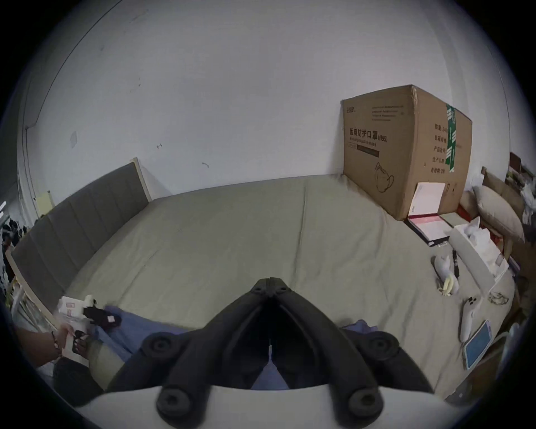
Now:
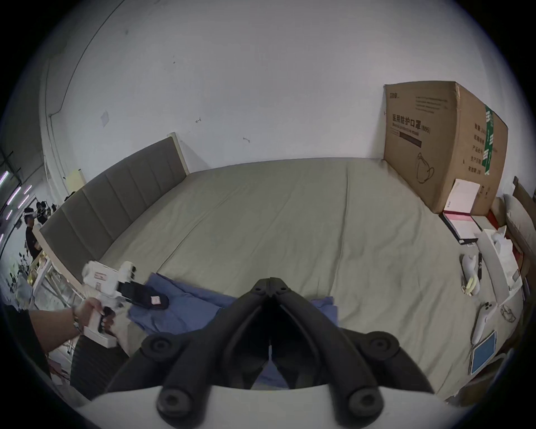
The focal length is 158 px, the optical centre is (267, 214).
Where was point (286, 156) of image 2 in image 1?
[245, 179]
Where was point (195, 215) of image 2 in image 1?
[154, 243]
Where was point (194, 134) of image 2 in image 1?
[155, 159]
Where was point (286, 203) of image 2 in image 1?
[241, 227]
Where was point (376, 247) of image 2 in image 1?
[334, 264]
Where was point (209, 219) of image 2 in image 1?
[167, 247]
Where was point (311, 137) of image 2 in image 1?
[269, 158]
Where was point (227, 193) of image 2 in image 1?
[185, 220]
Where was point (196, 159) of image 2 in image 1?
[158, 186]
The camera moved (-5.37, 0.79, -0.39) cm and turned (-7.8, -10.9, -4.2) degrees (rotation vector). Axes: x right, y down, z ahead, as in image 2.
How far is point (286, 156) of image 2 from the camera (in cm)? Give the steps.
In image 1: (245, 179)
Lens distortion: small
Without the rotation = (245, 179) rotated by (7.8, 10.9, 4.2) degrees = (278, 155)
Disparity in x = 278 − 286 = -8 px, too small to triangulate
Depth ≈ 101.0 cm
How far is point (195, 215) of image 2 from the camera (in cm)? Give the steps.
In image 1: (154, 243)
Lens distortion: too large to triangulate
Depth ≈ 62.7 cm
